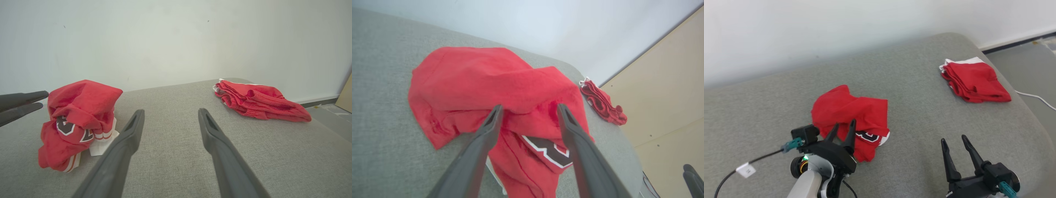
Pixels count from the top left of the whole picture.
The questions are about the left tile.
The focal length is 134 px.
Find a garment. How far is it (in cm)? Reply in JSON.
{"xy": [79, 115], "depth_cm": 18.5}
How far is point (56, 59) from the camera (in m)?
0.55
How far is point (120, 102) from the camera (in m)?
0.39
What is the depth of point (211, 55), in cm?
61.9
